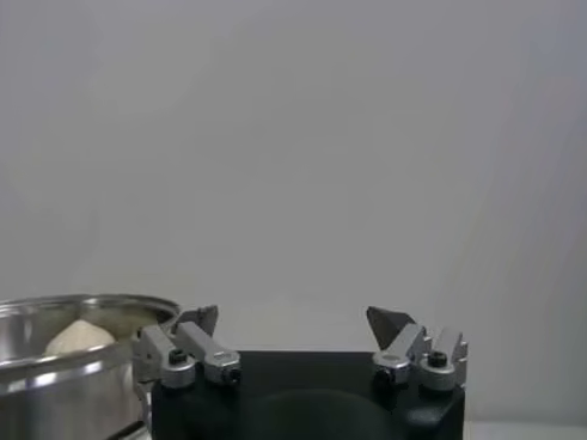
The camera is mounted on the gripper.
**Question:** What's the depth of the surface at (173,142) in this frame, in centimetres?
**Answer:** 70.3 centimetres

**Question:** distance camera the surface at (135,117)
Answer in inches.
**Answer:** 28.3 inches

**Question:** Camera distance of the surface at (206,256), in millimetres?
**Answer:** 687 millimetres

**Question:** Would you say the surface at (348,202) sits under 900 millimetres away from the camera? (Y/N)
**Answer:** Y

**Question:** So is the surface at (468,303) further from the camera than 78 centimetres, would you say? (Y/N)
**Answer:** N

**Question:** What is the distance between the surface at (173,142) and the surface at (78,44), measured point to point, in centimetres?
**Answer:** 28.0 centimetres

